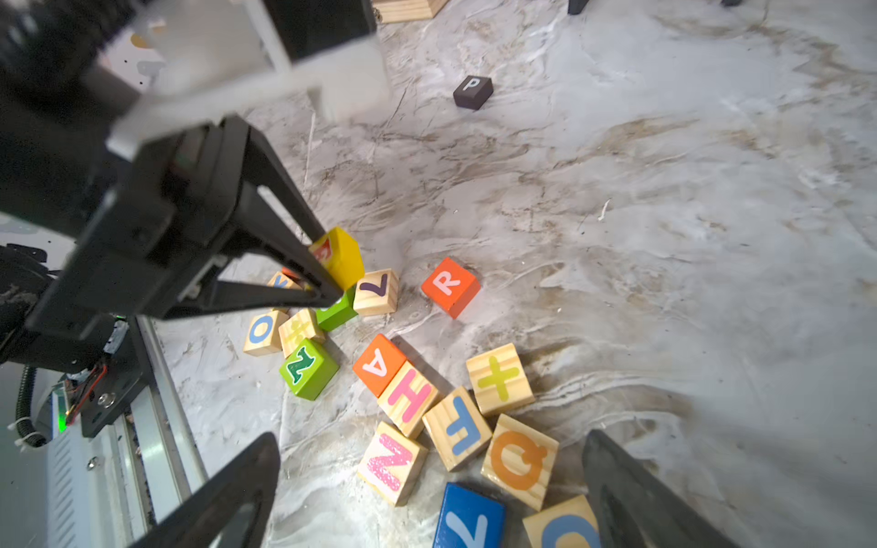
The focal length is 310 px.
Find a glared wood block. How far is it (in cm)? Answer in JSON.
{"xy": [500, 387], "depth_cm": 16.8}
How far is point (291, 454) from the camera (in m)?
0.21
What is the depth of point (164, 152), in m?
0.10
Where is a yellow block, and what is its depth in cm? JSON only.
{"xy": [336, 248], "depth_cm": 17.5}
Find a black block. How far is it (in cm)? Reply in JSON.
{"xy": [473, 92], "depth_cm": 31.1}
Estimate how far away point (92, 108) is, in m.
0.09
